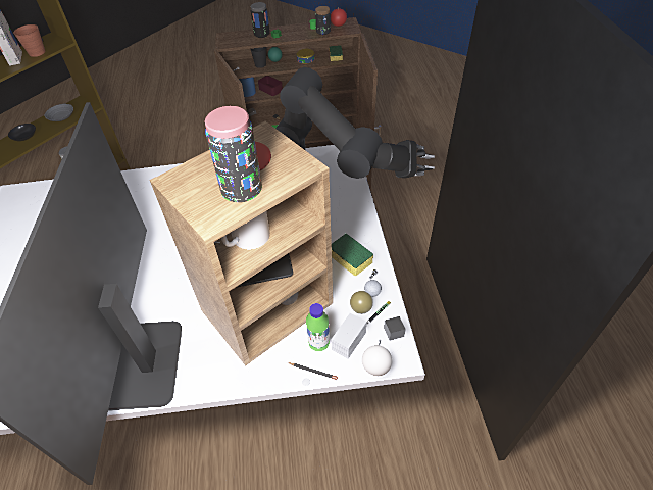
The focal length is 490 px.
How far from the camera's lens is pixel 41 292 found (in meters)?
0.72

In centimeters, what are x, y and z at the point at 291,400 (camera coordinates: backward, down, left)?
(-180.8, 57.3, 13.0)

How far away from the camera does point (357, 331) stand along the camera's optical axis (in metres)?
1.13

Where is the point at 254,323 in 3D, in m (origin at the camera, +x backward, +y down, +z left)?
(-1.193, 0.191, 0.175)

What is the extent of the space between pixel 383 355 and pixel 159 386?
50.6 cm

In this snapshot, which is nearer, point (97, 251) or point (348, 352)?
point (97, 251)

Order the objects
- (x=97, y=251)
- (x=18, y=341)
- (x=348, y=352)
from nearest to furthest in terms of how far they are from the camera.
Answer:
1. (x=18, y=341)
2. (x=97, y=251)
3. (x=348, y=352)

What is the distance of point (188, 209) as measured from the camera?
0.85 metres

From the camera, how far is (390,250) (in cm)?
226.5

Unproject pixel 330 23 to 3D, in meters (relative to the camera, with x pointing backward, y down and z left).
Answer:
(-2.156, -0.964, -0.015)

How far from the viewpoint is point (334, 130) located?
1.19 meters

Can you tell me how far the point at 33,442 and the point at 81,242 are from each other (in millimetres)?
344

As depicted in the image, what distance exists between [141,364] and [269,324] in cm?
30.8

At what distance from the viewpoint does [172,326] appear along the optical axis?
119.7 cm

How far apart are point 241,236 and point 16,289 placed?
1.299ft

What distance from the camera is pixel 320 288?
1215 mm

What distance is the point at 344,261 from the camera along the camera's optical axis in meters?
1.29

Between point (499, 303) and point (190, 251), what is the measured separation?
0.96 metres

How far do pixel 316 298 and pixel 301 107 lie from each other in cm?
49.1

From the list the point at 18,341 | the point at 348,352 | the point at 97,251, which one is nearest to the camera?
the point at 18,341

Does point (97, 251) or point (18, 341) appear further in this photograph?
point (97, 251)

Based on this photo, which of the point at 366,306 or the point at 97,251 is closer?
the point at 97,251

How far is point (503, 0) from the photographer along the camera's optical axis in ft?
4.05
